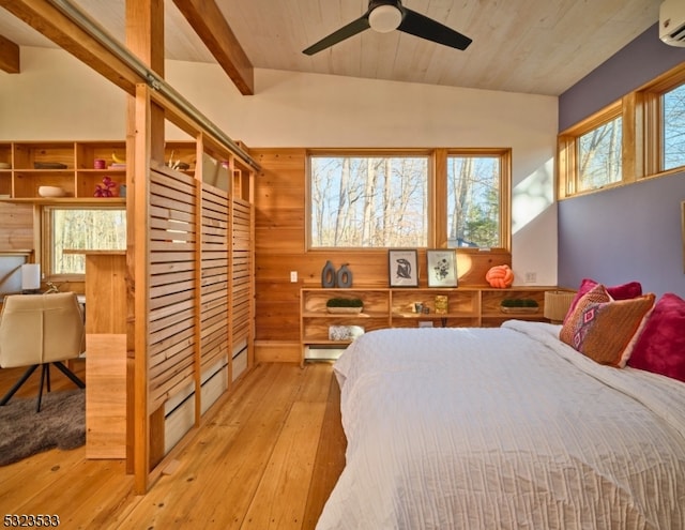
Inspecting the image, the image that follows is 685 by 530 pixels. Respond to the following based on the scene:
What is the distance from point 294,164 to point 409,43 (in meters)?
1.58

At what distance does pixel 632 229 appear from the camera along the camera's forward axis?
2.57 meters

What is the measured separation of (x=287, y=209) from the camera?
147 inches

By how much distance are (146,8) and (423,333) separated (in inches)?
98.9

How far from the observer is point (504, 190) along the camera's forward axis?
370cm

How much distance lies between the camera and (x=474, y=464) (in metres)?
1.02

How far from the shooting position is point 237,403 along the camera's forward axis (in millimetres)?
2701

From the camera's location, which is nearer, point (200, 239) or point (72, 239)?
point (200, 239)

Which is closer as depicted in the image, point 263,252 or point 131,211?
point 131,211

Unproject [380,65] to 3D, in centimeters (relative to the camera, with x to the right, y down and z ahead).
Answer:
(38, -198, 333)

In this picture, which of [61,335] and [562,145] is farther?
[562,145]

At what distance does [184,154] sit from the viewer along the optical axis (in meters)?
3.83

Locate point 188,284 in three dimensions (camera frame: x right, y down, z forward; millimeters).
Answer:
(-1018, 128, 2223)

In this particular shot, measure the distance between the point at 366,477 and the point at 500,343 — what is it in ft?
4.25

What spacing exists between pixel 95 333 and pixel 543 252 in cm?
401

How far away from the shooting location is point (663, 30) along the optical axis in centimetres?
203

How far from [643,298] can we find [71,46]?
2.73m

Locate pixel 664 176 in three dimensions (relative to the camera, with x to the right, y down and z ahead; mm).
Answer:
(2230, -616, 2326)

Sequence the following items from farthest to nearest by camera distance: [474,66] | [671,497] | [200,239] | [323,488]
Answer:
[474,66] > [200,239] > [323,488] > [671,497]

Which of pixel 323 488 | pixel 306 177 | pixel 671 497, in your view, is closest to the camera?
pixel 671 497

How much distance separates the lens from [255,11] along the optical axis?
8.61 ft

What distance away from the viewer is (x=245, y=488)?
1728 millimetres

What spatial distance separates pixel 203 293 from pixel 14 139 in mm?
3375
